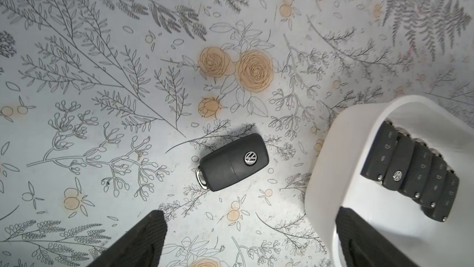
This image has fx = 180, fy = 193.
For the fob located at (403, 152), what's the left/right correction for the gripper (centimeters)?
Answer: right by 18.4cm
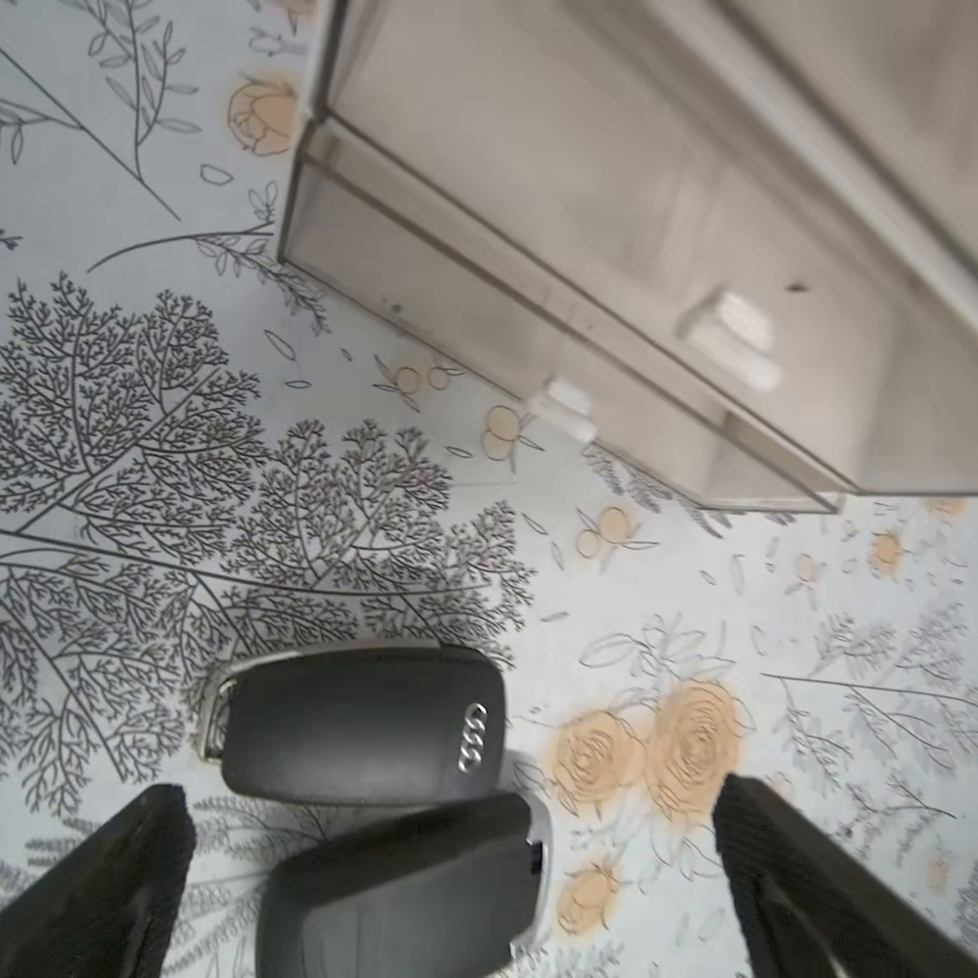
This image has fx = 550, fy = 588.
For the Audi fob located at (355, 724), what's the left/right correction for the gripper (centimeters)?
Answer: left by 1.9cm
